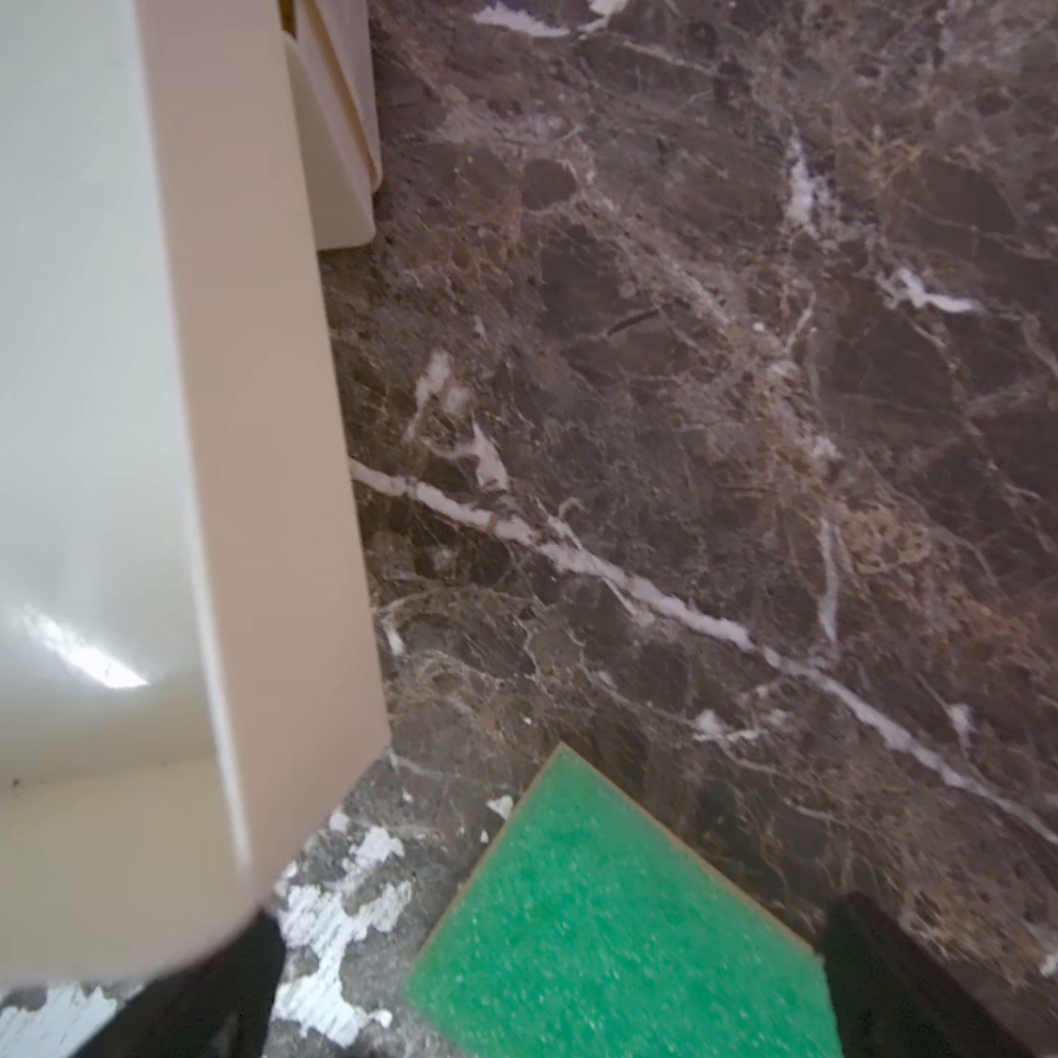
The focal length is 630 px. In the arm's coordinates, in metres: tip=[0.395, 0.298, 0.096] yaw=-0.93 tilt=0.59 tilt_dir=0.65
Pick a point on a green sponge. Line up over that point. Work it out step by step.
Green sponge: pixel (629, 977)
Spot straight below the gripper: (552, 816)
Gap right in the picture ≈ 0.019 m
Gap up in the picture ≈ -0.036 m
Picture right, in the arm's axes = (cos(yaw), sin(yaw)) = (cos(-0.93), sin(-0.93)) = (0.598, -0.802)
Picture up, in the arm's axes = (-sin(yaw), cos(yaw)) = (0.802, 0.598)
Move = gap right * picture right + gap up * picture up = 0.019 * (0.598, -0.802) + (-0.036) * (0.802, 0.598) = (-0.018, -0.037) m
Target = tip + move = (0.395, 0.298) + (-0.018, -0.037) = (0.377, 0.261) m
Length of the move = sqrt((-0.018)^2 + (-0.037)^2) = 0.041 m
Lined up before moving (within 0.02 m)? 0.041 >= 0.02, so no
